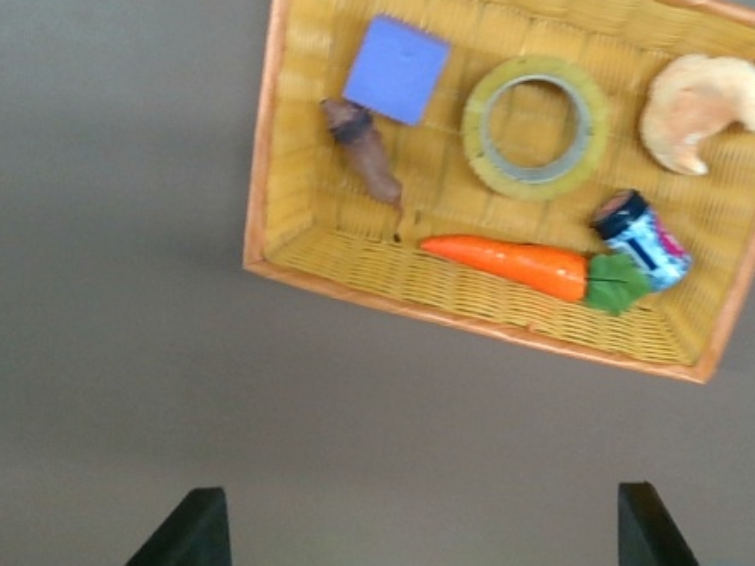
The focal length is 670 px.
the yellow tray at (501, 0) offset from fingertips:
right by 4 centimeters, up by 22 centimeters and forward by 39 centimeters
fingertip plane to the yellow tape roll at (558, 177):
37 centimeters
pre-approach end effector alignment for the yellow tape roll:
right by 8 centimeters and up by 8 centimeters
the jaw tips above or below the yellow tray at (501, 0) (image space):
below
